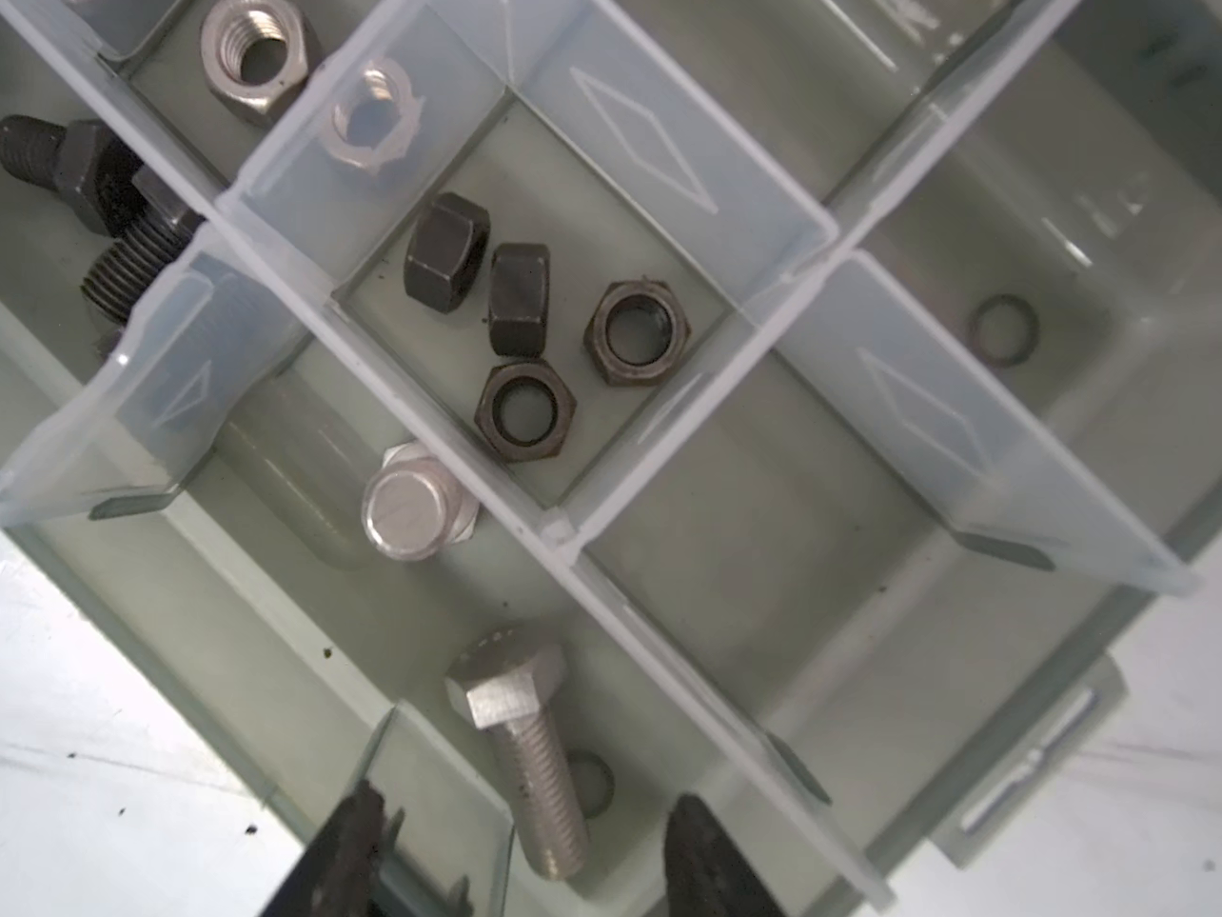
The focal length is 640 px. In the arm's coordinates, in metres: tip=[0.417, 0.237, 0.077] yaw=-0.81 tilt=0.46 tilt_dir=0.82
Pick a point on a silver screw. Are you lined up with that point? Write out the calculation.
Silver screw: pixel (503, 679)
Going straight down, the gripper lands at: (515, 725)
Offset right in the image ≈ -0.002 m
Offset up in the image ≈ 0.009 m
Image right, in the arm's axes = (cos(yaw), sin(yaw)) = (cos(-0.81), sin(-0.81)) = (0.689, -0.724)
Image up, in the arm's axes = (-sin(yaw), cos(yaw)) = (0.724, 0.689)
Move = offset right * image right + offset up * image up = -0.002 * (0.689, -0.724) + 0.009 * (0.724, 0.689) = (0.005, 0.008) m
Goal = tip + move = (0.417, 0.237) + (0.005, 0.008) = (0.422, 0.245) m
Distance to move = sqrt(0.005^2 + 0.008^2) = 0.009 m
Lined up (within 0.02 m)? 0.009 < 0.02, so yes
